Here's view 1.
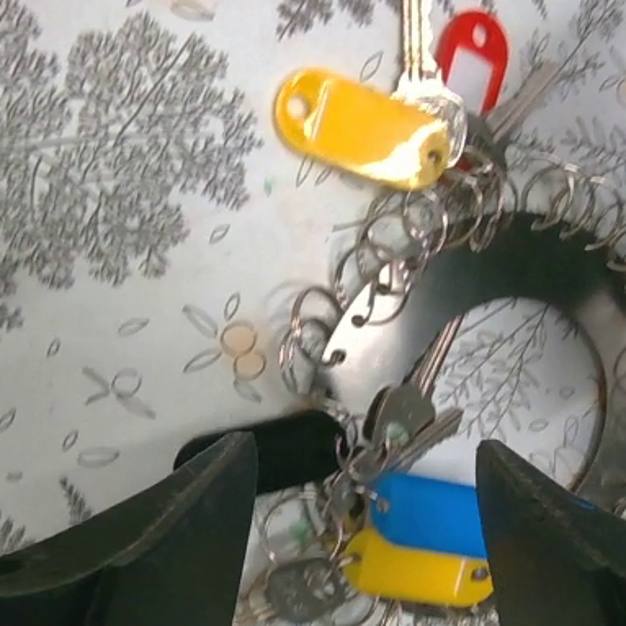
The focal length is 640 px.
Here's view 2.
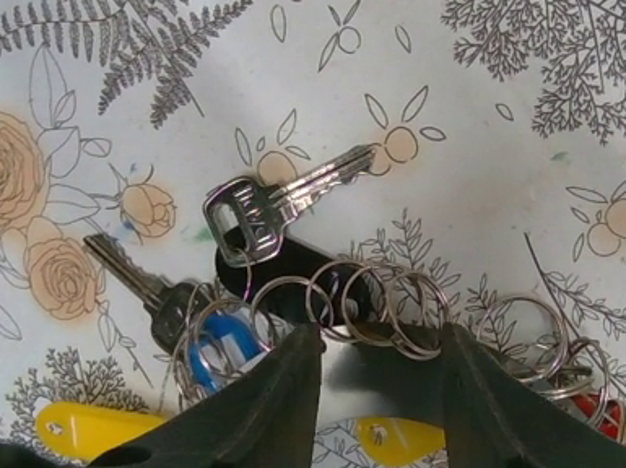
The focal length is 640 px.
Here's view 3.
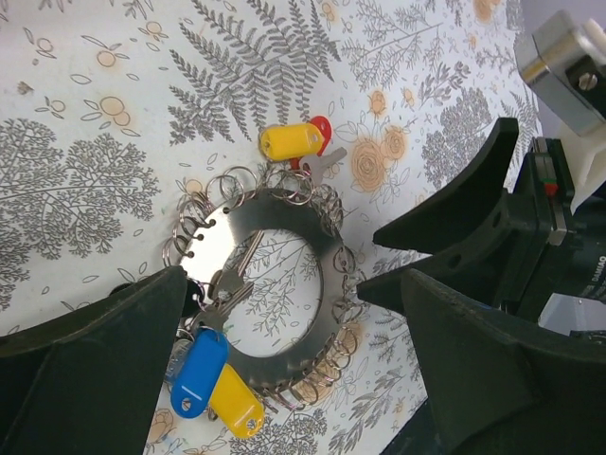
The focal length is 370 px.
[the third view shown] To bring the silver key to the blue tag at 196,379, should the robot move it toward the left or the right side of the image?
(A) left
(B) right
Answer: A
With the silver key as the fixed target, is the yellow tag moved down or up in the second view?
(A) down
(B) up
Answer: B
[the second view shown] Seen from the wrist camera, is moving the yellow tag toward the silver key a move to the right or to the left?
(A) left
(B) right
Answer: A
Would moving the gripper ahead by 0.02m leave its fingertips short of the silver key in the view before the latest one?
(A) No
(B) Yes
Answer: B
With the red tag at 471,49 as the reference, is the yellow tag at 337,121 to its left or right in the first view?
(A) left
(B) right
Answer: A
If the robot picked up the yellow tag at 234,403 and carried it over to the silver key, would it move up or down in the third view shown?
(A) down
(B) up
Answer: B
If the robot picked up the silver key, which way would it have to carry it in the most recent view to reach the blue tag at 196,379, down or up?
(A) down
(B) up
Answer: A
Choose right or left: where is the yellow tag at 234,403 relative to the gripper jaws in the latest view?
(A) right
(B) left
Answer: B
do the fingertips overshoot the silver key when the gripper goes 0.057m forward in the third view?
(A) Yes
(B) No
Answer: B
